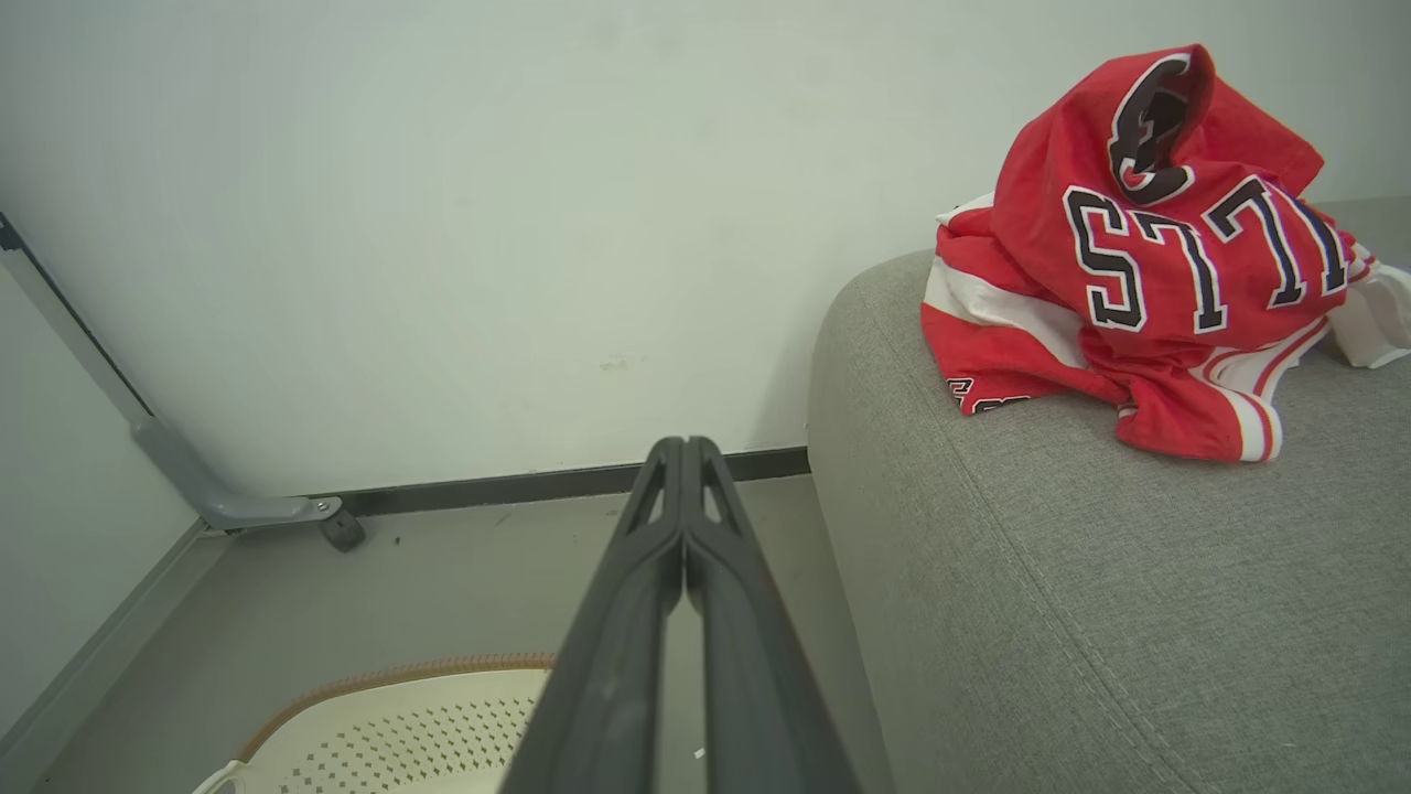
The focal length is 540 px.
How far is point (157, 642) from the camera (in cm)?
68.0
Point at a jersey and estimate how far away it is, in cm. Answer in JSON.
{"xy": [1143, 274], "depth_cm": 23.4}
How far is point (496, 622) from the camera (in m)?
0.654
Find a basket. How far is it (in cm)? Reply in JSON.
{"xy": [413, 729], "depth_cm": 47.3}
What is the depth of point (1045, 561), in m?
0.239
